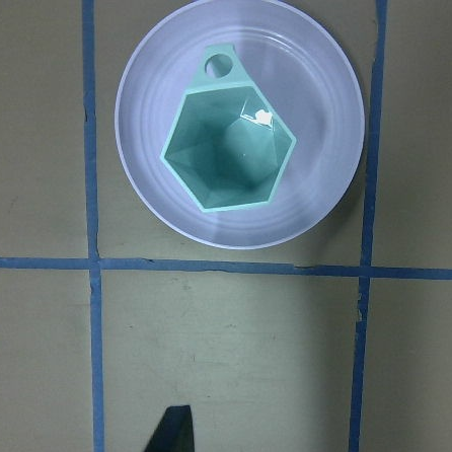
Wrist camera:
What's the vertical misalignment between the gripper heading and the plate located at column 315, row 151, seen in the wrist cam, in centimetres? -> 10.9 centimeters up.
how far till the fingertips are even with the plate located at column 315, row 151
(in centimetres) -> 25.4 centimeters.
